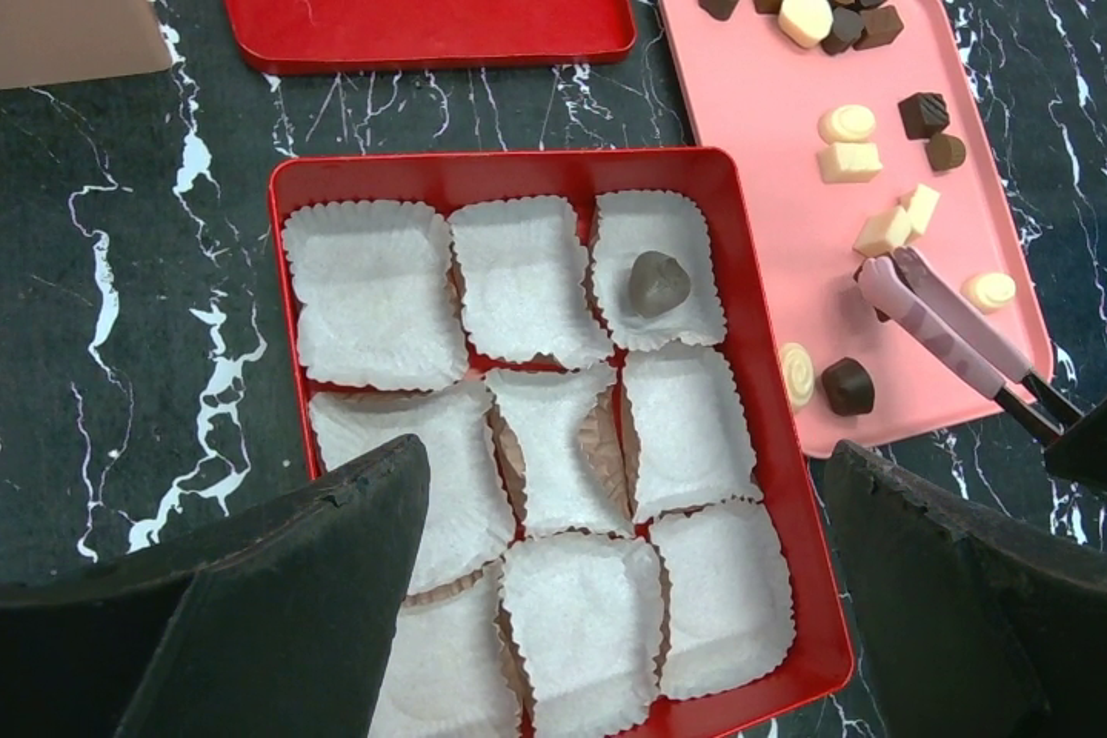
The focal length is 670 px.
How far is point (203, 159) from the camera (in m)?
0.289
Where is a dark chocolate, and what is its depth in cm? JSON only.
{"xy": [947, 152], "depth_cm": 42.8}
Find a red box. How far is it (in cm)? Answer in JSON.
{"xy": [449, 180], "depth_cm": 28.3}
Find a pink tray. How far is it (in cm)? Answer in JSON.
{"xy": [763, 85], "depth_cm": 40.2}
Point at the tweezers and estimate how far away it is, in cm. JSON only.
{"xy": [907, 292], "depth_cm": 34.3}
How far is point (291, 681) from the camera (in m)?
0.090
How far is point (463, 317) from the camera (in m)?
0.293
